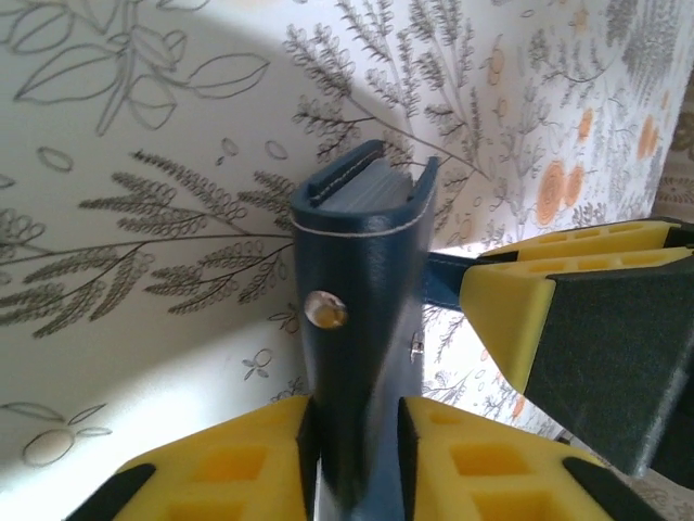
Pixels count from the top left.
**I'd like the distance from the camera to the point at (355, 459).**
8.0 cm

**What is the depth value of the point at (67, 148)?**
7.5 cm

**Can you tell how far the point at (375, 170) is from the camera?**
11.9 cm

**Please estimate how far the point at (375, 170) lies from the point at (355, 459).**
7.4 cm

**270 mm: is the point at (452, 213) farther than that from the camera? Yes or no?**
no

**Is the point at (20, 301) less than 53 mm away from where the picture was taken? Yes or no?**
no

